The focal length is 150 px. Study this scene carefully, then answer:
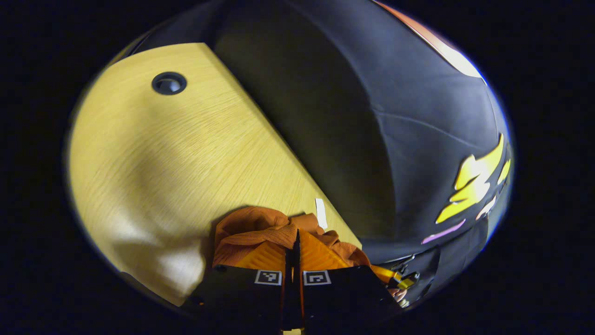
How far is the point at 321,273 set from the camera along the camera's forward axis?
2.49 inches

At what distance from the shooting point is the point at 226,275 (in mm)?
55

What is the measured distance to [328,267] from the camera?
7.5 centimetres

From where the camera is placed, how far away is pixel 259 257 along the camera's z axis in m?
0.085

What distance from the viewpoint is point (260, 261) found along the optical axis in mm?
80
